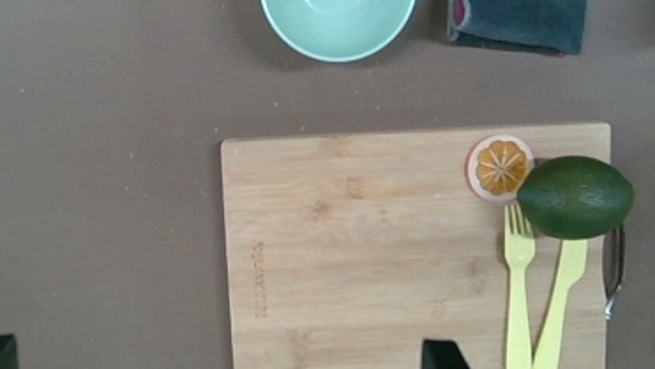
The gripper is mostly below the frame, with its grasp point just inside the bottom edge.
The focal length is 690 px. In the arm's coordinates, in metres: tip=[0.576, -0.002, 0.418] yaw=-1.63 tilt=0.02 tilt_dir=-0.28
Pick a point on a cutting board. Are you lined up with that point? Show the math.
Cutting board: pixel (391, 263)
Spot straight below the gripper: (251, 129)
Gap right in the image ≈ 0.118 m
Gap up in the image ≈ -0.116 m
Image right, in the arm's axes = (cos(yaw), sin(yaw)) = (cos(-1.63), sin(-1.63)) = (-0.059, -0.998)
Image up, in the arm's axes = (-sin(yaw), cos(yaw)) = (0.998, -0.059)
Move = gap right · image right + gap up · image up = 0.118 · (-0.059, -0.998) + (-0.116) · (0.998, -0.059) = (-0.123, -0.111) m
New position = tip + move = (0.576, -0.002) + (-0.123, -0.111) = (0.453, -0.113) m
Length of the move = √((-0.123)² + (-0.111)²) = 0.166 m
Lined up (within 0.02 m)? 0.166 ≥ 0.02, so no
